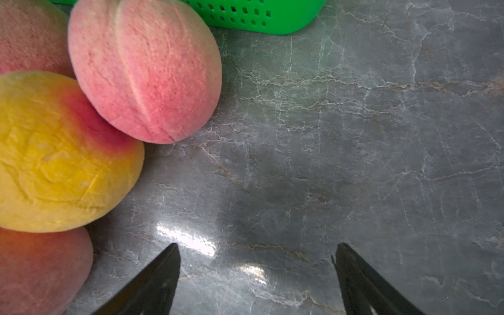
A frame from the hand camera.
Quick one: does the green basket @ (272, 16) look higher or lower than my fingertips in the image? higher
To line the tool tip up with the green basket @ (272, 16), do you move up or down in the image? up
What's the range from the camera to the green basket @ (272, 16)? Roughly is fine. 115 millimetres
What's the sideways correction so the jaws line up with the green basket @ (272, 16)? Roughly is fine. right: 10 millimetres
